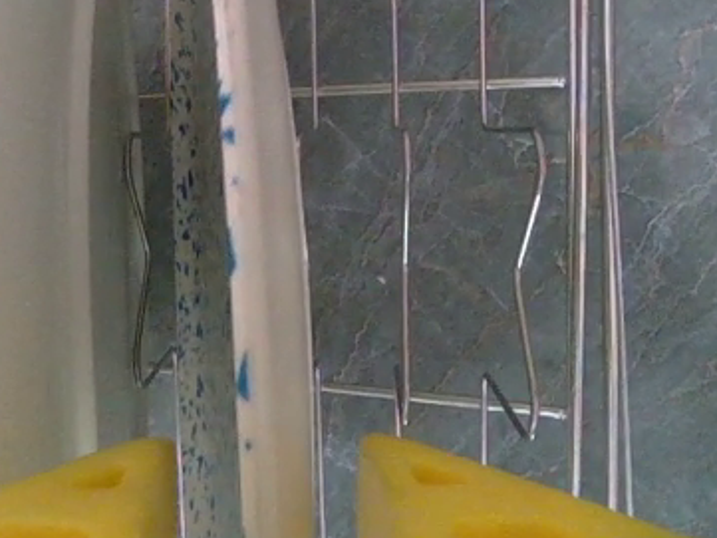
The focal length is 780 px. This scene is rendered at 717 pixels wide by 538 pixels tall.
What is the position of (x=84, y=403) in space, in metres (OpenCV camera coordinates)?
(-0.042, 0.021, 0.117)

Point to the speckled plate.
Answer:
(243, 209)

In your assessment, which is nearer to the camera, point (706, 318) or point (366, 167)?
point (706, 318)

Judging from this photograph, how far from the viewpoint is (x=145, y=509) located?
0.244 feet

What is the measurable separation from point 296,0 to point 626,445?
0.203 metres

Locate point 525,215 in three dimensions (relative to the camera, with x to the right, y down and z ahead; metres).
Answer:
(0.059, -0.020, 0.289)

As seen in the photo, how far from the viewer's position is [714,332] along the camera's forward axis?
277mm

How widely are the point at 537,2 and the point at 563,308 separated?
0.109 m

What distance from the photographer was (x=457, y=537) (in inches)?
2.88

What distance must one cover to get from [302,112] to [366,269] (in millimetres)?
67

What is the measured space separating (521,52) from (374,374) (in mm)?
134

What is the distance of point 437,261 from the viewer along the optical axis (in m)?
0.300

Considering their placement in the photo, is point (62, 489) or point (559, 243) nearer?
point (62, 489)

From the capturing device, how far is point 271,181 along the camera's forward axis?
0.241 feet

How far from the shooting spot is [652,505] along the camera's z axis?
0.961 feet

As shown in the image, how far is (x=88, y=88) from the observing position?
5.00 inches

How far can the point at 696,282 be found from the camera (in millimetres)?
276

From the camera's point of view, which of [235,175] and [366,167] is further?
[366,167]
